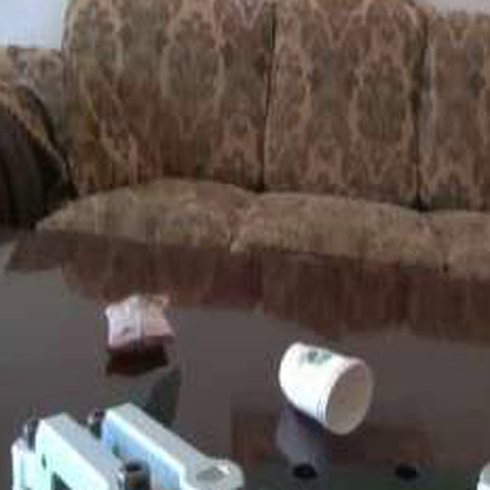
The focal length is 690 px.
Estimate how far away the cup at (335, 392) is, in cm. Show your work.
Real size: about 11.5 cm
Endpoints: (279, 375), (367, 403)
Size in the image = sqrt((367 - 279)^2 + (403 - 375)^2) = 92 px
Distance from the camera = focal length * real size / size in the image = 690 * 11.5 / 92 = 86.2 cm
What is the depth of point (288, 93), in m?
2.408
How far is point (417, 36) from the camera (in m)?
2.426
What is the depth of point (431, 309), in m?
1.239
